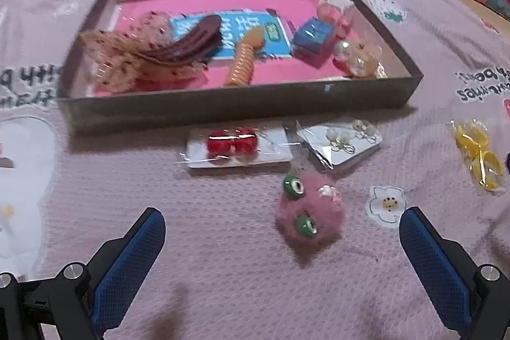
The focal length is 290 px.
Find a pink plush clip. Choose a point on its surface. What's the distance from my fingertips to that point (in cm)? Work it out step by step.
Where the fingertips would meet: at (280, 208), depth: about 13.1 cm
Pink plush clip: at (310, 207), depth: about 15.2 cm
Ahead = object depth - fingertip depth = 15.2 - 13.1 = 2.1 cm
Right of the fingertips: about 1.6 cm
Down from the fingertips: about 0.5 cm
Distance = sqrt(ahead^2 + right^2 + down^2) = sqrt(2.1^2 + 1.6^2 + 0.5^2) = 2.7 cm
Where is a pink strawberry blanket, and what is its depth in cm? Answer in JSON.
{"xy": [240, 338], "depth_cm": 12.2}
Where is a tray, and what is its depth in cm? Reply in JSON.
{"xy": [323, 92], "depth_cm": 21.6}
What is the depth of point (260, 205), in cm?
17.6
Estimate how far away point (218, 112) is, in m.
0.203
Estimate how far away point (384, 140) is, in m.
0.230
